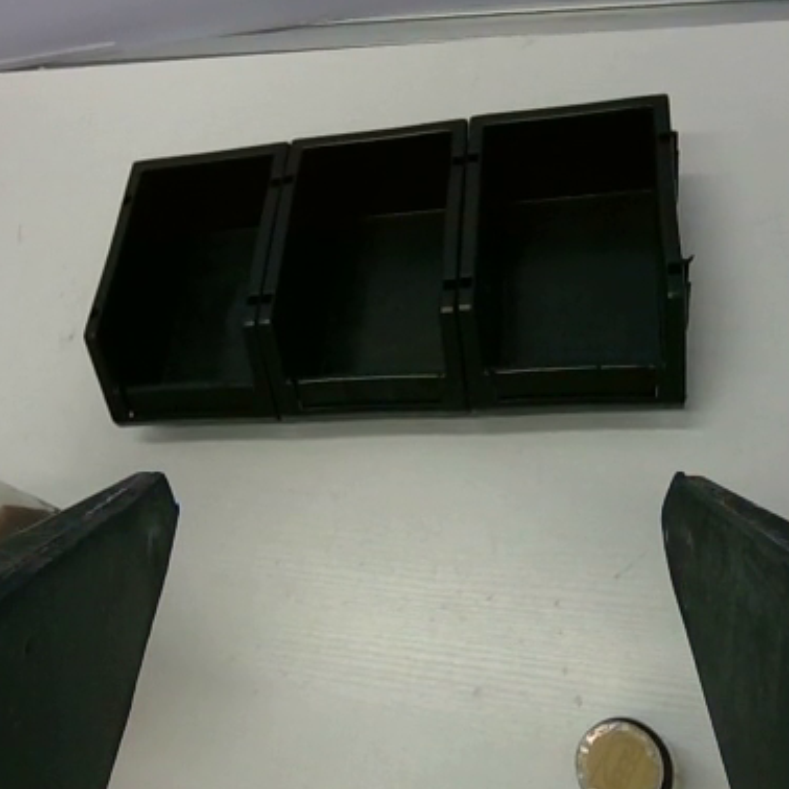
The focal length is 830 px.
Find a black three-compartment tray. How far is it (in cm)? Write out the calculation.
Location: (487, 264)
Endpoints: (104, 271), (678, 249)
Apparent size = √((678 - 104)² + (271 - 249)²) = 574 px
Real size ≈ 35.9 cm
Distance from the camera = focal length × real size / apparent size = 830 × 35.9 / 574 = 51.9 cm
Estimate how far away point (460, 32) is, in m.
0.675
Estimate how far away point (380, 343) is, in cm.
54.9
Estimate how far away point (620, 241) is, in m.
0.534
